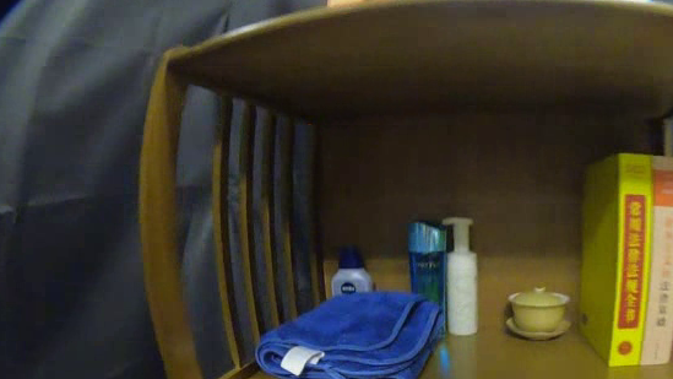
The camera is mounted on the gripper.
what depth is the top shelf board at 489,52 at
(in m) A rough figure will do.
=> Approx. 0.37 metres.
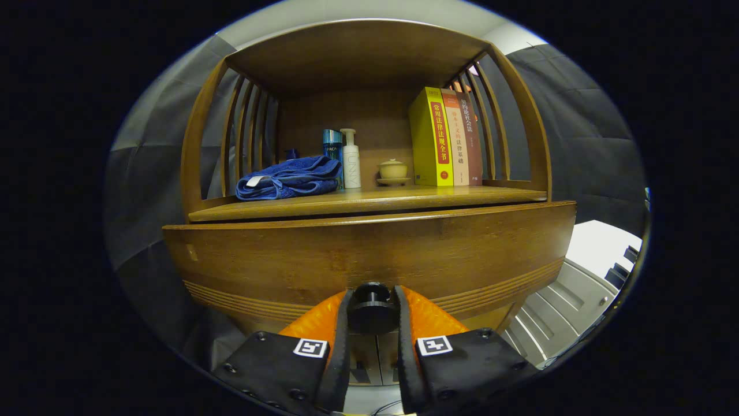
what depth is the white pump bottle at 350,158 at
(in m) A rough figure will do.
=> Approx. 0.49 metres.
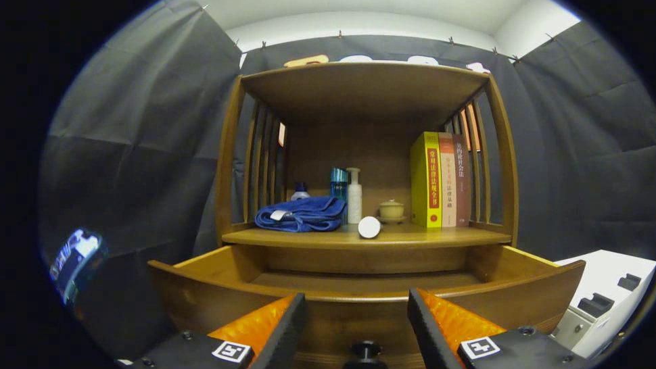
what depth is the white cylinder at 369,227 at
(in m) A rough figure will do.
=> Approx. 0.37 metres.
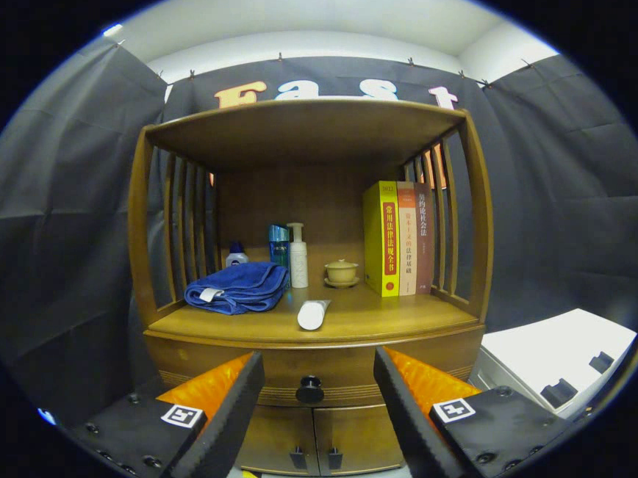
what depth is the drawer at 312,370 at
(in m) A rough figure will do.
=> Approx. 0.28 metres.
